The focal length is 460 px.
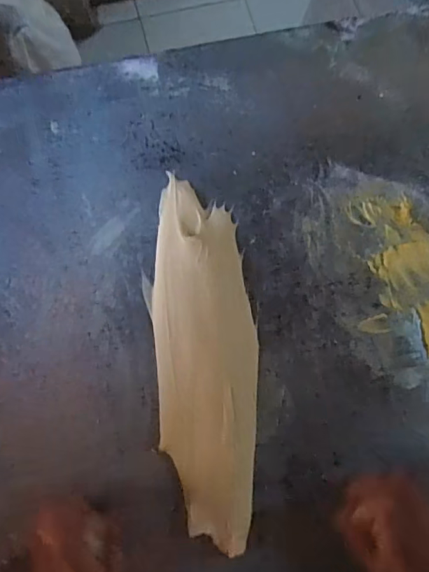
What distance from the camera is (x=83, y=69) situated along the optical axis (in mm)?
550

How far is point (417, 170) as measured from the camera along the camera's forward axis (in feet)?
1.70

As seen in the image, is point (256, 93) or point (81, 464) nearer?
point (81, 464)

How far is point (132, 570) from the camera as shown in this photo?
40.0cm

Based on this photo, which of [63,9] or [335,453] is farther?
[63,9]

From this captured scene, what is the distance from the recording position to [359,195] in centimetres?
50.5

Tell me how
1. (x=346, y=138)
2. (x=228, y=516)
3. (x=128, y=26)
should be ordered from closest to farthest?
1. (x=228, y=516)
2. (x=346, y=138)
3. (x=128, y=26)

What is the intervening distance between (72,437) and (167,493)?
0.344ft

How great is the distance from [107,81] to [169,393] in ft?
1.23

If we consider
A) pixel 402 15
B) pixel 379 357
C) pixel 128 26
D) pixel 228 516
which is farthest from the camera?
pixel 128 26

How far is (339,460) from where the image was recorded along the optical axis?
0.43 meters

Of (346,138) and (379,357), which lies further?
(346,138)

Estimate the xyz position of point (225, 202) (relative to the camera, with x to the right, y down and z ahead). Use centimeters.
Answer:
(1.2, -9.1, 50.1)

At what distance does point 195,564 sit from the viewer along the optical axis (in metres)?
0.41

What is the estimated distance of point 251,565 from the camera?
16.21 inches

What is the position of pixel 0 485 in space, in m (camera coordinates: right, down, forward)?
(-0.200, 0.186, 0.427)

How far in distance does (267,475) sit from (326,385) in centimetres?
10.3

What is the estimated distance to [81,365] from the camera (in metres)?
0.45

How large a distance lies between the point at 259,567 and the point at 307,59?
55.3 centimetres

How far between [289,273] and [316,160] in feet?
0.45

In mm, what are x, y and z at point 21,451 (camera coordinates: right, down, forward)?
(-183, 157, 434)

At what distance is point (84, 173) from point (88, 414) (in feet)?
0.85

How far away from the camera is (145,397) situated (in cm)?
45.0
